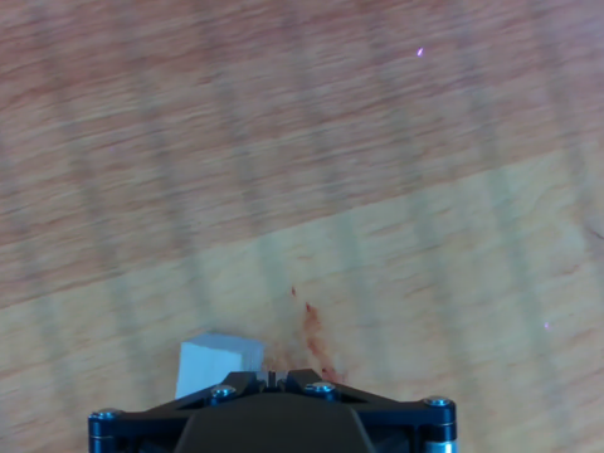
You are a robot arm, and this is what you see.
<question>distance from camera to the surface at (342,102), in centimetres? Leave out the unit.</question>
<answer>28.8</answer>
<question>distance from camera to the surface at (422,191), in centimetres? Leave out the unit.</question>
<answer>29.0</answer>
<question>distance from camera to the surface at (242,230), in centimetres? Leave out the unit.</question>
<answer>28.9</answer>
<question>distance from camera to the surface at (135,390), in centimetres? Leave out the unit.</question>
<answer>29.1</answer>
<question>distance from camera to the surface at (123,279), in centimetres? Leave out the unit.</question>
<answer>28.9</answer>
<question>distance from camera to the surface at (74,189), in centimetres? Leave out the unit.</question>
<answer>28.7</answer>
